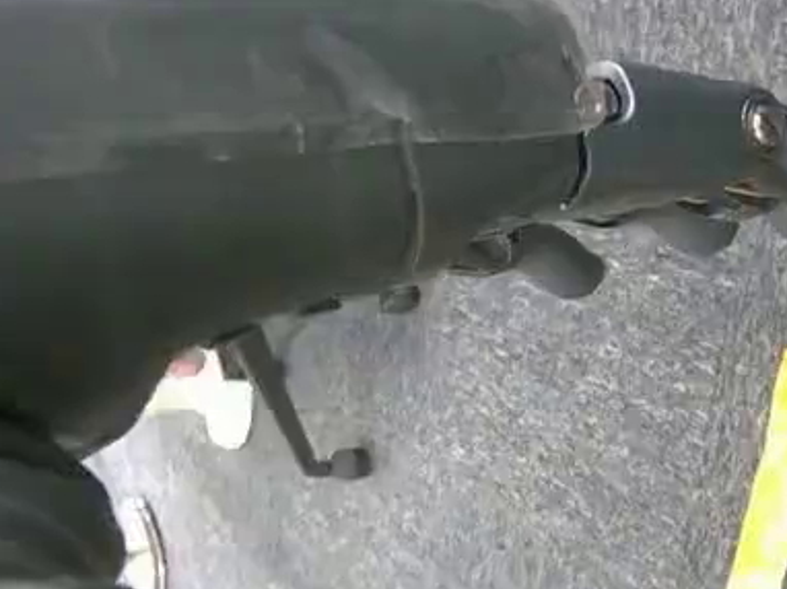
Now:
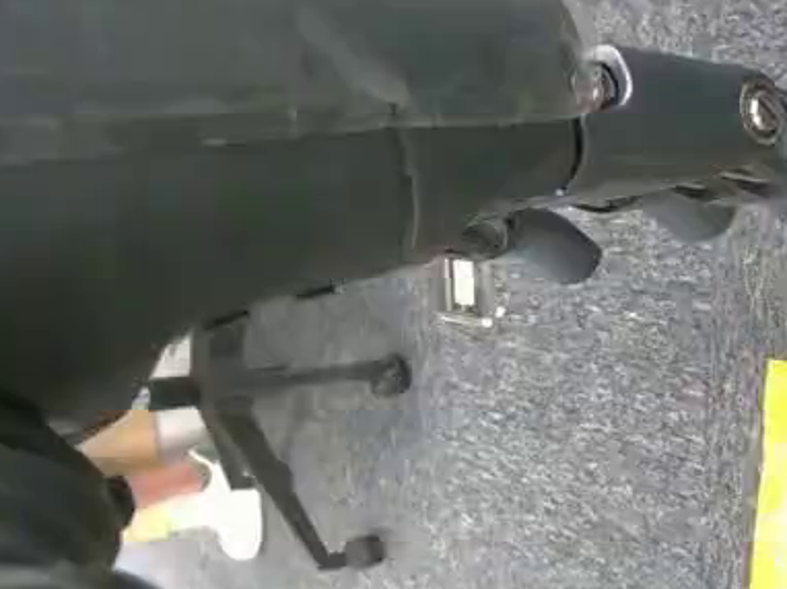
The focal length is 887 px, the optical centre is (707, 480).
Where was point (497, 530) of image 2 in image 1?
[487, 466]
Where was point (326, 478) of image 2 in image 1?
[322, 381]
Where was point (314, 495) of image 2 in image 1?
[307, 395]
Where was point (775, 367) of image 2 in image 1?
out of view
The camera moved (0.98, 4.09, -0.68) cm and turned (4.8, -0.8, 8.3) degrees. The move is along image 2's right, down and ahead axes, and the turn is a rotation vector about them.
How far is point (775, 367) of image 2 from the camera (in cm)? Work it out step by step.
Same point in image 1: out of view, so can't triangulate
Depth by eye ≈ 66.5 cm
